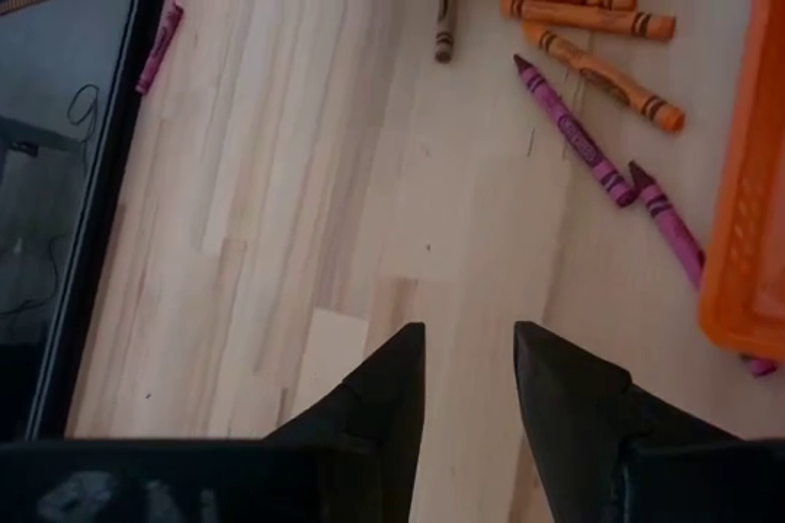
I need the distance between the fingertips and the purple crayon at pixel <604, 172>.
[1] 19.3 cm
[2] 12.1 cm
2
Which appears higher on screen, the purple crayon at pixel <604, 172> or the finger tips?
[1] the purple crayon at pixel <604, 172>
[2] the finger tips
1
